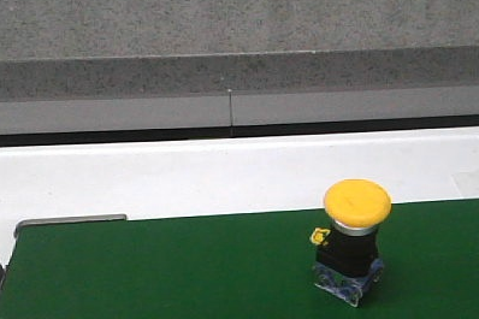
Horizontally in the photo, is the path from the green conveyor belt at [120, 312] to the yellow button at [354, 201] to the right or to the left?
right
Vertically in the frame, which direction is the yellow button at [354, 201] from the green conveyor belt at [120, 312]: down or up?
up
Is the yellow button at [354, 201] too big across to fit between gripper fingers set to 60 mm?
No
